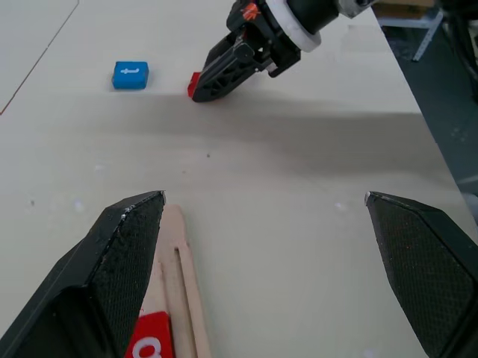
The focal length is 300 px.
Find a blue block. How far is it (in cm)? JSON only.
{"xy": [130, 76], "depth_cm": 27.8}
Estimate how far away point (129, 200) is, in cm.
8.6
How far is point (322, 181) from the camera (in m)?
0.223
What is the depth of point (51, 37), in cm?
33.6
